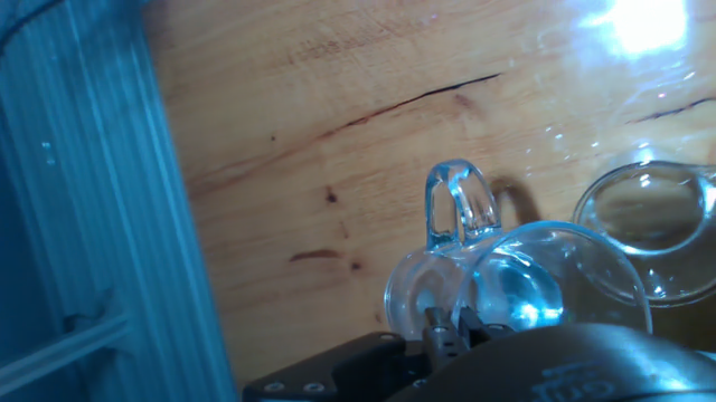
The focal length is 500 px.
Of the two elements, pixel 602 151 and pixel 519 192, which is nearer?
pixel 602 151

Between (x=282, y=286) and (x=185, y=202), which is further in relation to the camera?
(x=185, y=202)

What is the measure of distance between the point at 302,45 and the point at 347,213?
0.167 m

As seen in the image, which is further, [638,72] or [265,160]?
[265,160]

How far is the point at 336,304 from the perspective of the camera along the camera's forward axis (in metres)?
0.523

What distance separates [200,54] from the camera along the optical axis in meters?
0.538

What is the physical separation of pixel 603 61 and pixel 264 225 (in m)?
0.355

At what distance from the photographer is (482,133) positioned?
1.385 feet

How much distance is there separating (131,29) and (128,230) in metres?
0.248

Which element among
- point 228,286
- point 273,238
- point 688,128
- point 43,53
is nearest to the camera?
point 688,128

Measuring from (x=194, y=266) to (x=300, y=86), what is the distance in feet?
0.869

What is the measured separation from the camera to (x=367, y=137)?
0.470 meters

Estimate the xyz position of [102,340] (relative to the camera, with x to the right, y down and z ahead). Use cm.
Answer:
(-35.2, 18.4, 68.1)

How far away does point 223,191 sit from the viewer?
56.2 cm

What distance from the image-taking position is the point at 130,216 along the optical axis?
644 millimetres

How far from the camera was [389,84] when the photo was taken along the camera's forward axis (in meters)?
0.451

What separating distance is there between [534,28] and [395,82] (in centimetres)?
12.1

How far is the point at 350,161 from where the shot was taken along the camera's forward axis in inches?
18.99

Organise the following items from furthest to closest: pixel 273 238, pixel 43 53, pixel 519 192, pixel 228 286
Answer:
pixel 43 53 → pixel 228 286 → pixel 273 238 → pixel 519 192

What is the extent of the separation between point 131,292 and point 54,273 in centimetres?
16.2

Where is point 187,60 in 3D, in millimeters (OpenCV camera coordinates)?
(-192, -154, 549)

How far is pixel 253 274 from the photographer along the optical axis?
1.856 feet

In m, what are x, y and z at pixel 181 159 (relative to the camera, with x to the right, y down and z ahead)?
(-0.210, -0.051, 0.581)
